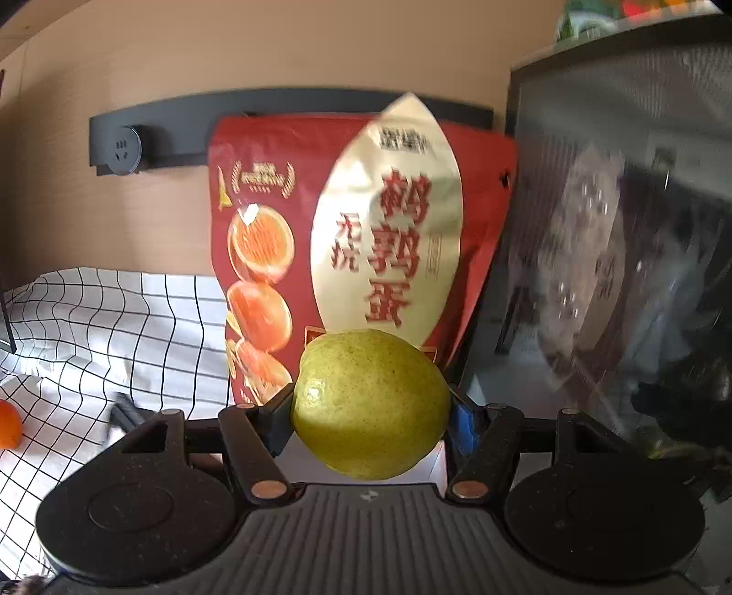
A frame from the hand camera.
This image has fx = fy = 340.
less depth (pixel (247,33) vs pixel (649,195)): Pixel (649,195).
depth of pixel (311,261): 27.6 centimeters.
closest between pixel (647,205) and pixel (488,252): Pixel (647,205).
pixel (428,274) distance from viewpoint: 26.7 centimeters.
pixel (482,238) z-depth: 25.8 centimeters.
